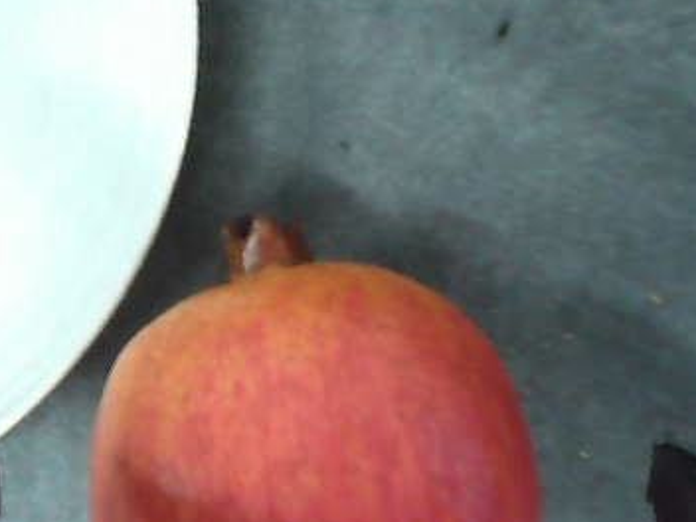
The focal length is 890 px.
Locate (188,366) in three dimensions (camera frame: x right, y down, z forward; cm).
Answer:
(-2.4, 1.6, 13.3)

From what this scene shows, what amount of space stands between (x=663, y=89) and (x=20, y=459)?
164 millimetres

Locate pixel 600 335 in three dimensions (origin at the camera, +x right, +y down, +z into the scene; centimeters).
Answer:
(5.3, 1.6, 18.9)

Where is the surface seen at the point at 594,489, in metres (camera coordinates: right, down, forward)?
(0.051, 0.047, 0.186)

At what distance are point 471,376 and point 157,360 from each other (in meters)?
0.05

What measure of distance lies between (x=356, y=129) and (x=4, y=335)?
9.0 cm

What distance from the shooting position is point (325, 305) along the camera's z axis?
0.14 m

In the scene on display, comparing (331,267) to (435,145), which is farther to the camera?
(435,145)

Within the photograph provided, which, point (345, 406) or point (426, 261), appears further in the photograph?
point (426, 261)

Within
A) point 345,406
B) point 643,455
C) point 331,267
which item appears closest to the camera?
point 345,406

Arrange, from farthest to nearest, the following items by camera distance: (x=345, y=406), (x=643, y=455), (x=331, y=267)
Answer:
(x=643, y=455) → (x=331, y=267) → (x=345, y=406)

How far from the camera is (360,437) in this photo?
0.406 ft

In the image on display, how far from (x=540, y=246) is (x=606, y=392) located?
0.03m

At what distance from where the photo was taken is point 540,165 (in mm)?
194

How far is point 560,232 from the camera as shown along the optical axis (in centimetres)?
19.2

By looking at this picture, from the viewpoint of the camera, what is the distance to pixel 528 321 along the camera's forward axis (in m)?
0.19

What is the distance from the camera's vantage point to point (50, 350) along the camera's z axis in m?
0.18

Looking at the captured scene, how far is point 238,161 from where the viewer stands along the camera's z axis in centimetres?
20.3

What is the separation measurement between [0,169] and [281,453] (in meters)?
0.12

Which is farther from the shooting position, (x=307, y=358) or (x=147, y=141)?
(x=147, y=141)

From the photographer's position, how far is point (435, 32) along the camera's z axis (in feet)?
0.66

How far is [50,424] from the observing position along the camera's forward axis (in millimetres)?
202

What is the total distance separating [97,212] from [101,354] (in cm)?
3.3
